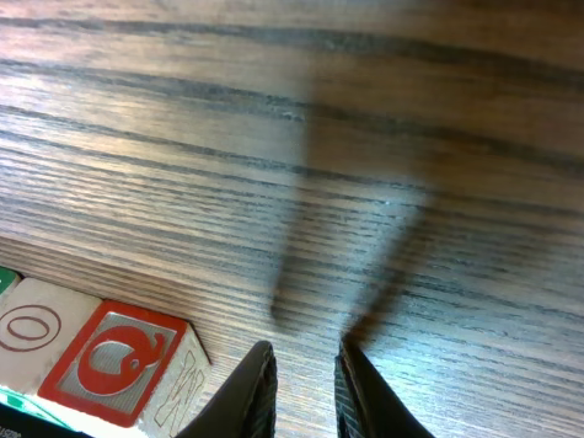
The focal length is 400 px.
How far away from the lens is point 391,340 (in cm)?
8.7

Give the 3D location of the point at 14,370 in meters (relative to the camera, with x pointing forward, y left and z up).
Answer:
(0.105, 0.072, -0.040)

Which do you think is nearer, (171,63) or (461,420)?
(171,63)

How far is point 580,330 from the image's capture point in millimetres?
65

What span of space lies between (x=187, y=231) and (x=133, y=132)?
0.024 metres

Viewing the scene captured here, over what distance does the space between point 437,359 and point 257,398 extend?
0.134 feet

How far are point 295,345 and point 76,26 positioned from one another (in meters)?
0.082

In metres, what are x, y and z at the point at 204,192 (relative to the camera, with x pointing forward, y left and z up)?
(0.070, 0.015, 0.005)

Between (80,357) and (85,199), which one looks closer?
(85,199)

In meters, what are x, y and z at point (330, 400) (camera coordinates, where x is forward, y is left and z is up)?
(0.124, -0.012, -0.056)

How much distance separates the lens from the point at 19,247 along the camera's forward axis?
113 mm

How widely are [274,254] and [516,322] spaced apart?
0.045 m

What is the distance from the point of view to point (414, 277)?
0.069 m

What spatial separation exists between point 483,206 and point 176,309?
0.085 meters

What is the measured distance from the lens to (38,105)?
6.8 centimetres

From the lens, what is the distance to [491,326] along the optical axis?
0.237 ft

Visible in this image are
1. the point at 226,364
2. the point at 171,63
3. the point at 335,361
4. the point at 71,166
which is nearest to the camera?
the point at 171,63

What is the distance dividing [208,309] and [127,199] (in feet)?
0.124

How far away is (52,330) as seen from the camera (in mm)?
113

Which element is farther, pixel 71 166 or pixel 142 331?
pixel 142 331

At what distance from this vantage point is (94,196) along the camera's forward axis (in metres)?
0.082

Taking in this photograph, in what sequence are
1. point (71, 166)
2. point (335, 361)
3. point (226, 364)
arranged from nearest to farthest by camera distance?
1. point (71, 166)
2. point (335, 361)
3. point (226, 364)

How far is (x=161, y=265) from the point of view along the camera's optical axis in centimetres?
9.4
